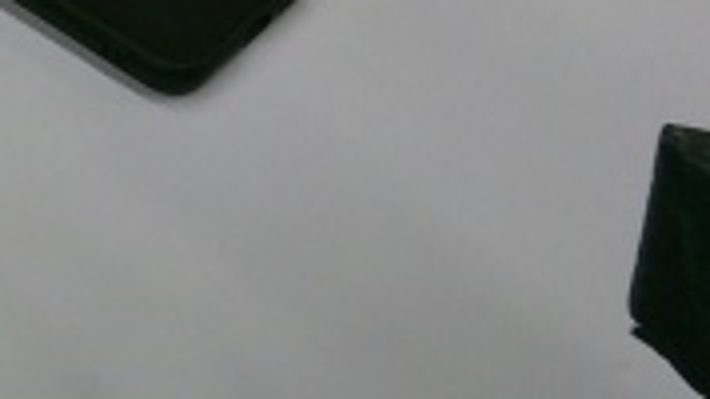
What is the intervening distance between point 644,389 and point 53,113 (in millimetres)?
154

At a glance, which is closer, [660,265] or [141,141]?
[660,265]

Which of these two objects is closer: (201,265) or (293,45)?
(201,265)

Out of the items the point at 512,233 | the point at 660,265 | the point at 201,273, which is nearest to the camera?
the point at 660,265

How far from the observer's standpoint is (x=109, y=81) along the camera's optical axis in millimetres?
226

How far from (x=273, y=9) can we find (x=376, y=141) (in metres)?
0.051

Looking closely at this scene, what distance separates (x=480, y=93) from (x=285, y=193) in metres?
0.079

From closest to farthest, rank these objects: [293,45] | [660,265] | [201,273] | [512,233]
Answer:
[660,265], [201,273], [512,233], [293,45]

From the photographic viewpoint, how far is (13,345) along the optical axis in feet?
0.563

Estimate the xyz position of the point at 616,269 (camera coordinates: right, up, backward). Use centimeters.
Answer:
(6.4, -1.7, -23.9)

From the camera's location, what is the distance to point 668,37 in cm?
31.9

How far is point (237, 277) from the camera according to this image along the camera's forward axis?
200 mm

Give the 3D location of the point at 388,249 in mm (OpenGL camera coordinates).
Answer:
(7, -12, -219)

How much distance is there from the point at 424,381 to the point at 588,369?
1.61 inches

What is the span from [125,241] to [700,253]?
5.25 inches

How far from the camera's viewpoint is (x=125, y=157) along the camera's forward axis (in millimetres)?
211

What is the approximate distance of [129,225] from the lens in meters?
0.199

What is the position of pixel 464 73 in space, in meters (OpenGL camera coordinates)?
(0.032, 0.039, -0.274)

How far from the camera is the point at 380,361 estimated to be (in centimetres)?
19.8

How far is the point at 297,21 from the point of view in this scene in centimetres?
26.7

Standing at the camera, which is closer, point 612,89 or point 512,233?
point 512,233

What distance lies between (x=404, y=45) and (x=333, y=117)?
0.045 meters

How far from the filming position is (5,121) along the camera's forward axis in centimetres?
20.7
